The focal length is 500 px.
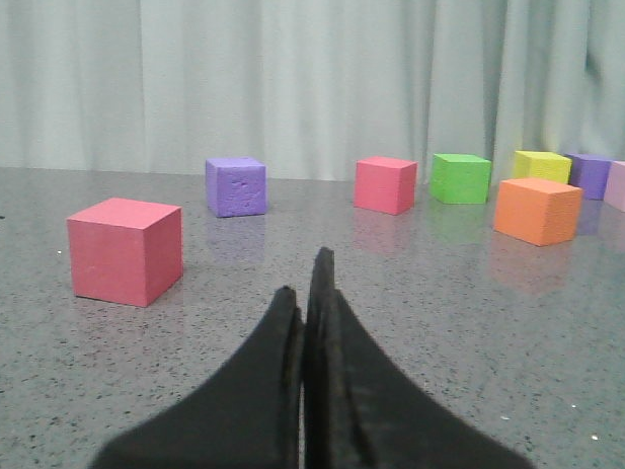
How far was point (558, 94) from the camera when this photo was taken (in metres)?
0.765

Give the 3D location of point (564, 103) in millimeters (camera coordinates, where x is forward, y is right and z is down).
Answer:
(767, 391, -203)

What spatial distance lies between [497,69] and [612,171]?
22.5 centimetres

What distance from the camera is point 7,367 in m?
0.290

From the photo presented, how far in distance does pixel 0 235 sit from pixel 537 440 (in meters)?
0.485

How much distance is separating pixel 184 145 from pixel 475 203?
441 millimetres

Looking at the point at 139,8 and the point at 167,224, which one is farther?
the point at 139,8

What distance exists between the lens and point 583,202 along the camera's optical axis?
2.412 ft

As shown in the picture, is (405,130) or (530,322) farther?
(405,130)

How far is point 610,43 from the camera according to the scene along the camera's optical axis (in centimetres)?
75.3

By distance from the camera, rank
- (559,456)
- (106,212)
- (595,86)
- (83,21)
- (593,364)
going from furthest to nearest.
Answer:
(595,86)
(83,21)
(106,212)
(593,364)
(559,456)

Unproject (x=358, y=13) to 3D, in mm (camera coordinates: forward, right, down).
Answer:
(709, 66, -320)

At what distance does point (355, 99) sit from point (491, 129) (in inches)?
8.82

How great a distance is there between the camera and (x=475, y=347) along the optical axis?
33.6cm

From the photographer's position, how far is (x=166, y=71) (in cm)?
72.5

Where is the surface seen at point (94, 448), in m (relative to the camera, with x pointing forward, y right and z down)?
(0.236, -0.100, 0.098)

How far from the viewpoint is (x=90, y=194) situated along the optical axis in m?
0.638

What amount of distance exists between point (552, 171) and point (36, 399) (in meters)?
0.710

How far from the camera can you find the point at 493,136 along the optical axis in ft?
2.577

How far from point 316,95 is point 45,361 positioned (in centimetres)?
55.9

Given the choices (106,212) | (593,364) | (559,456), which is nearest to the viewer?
(559,456)

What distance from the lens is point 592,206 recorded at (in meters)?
0.713
